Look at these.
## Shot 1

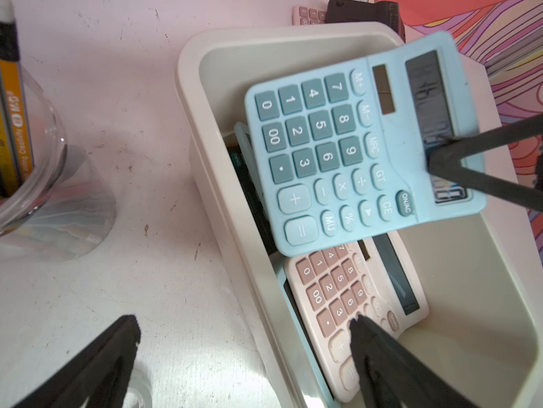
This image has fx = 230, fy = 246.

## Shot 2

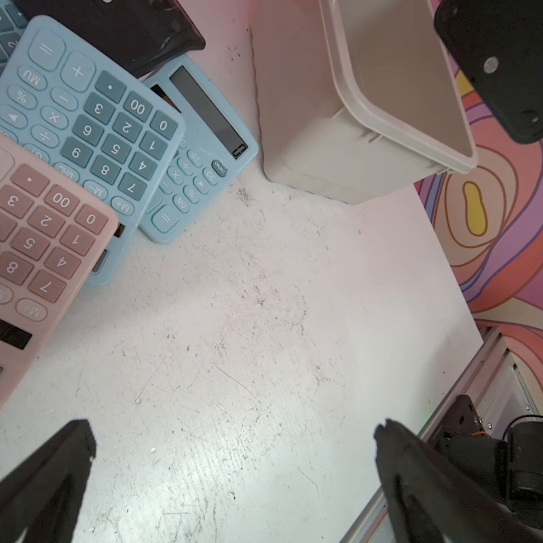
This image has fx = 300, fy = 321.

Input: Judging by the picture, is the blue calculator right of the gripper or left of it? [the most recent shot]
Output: Left.
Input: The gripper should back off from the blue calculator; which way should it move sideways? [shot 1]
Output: Left.
